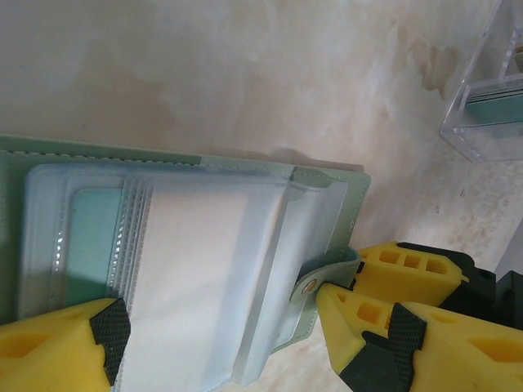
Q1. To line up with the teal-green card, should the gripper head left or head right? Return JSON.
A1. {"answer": "left"}

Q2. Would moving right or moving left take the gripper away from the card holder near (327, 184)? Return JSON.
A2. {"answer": "left"}

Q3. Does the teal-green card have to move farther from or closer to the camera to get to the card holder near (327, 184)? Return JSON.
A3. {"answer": "farther"}

